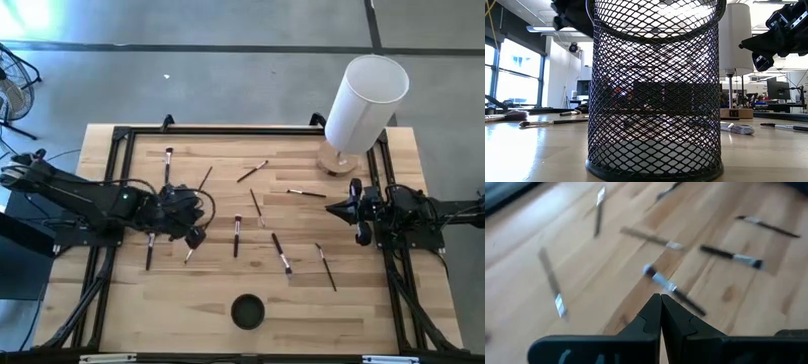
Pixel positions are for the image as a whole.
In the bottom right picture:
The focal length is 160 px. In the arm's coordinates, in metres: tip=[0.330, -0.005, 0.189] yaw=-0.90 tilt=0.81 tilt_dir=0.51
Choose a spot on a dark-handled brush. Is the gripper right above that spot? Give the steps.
Dark-handled brush: at (674, 289)
Spot straight below the gripper: (636, 333)
Offset right in the image ≈ 0.069 m
Offset up in the image ≈ 0.079 m
Image right, in the arm's axes = (cos(yaw), sin(yaw)) = (cos(-0.90), sin(-0.90)) = (0.622, -0.783)
Image up, in the arm's axes = (-sin(yaw), cos(yaw)) = (0.783, 0.622)
Move = offset right × image right + offset up × image up = 0.069 × (0.622, -0.783) + 0.079 × (0.783, 0.622) = (0.105, -0.005) m
New position = tip + move = (0.330, -0.005) + (0.105, -0.005) = (0.435, -0.010) m
Length of the move = √(0.105² + (-0.005)²) = 0.105 m
Lined up (within 0.02 m)? 0.105 ≥ 0.02, so no
